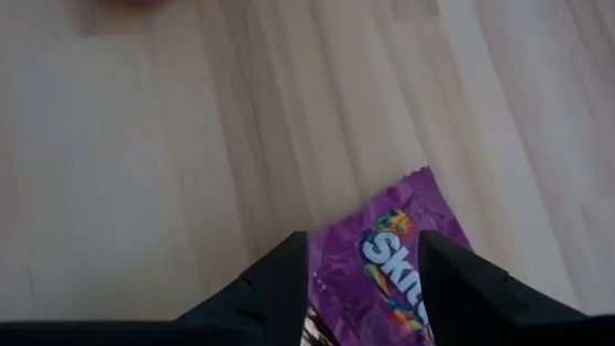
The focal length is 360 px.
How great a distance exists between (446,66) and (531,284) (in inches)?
4.37

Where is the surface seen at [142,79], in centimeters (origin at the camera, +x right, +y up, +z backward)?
(-6.2, 3.5, -13.9)

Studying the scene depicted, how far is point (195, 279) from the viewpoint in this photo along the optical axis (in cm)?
12.8

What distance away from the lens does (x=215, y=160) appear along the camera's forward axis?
139 millimetres

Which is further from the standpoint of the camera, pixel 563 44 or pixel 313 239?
pixel 563 44

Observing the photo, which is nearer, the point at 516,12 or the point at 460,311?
the point at 460,311

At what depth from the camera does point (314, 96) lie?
15.5 cm

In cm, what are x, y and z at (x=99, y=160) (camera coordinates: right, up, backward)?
(-7.4, 0.4, -13.0)

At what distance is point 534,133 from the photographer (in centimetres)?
17.9

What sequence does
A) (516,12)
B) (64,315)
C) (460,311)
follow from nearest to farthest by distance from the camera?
1. (460,311)
2. (64,315)
3. (516,12)

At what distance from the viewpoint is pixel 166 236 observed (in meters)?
0.13

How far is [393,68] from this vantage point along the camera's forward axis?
167mm

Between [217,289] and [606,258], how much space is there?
0.19 m

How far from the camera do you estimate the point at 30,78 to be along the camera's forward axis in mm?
130

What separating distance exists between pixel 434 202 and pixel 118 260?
0.12 meters

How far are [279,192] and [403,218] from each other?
0.05m

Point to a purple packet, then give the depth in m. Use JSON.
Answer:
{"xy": [397, 280], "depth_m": 0.135}

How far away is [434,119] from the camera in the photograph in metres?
0.17
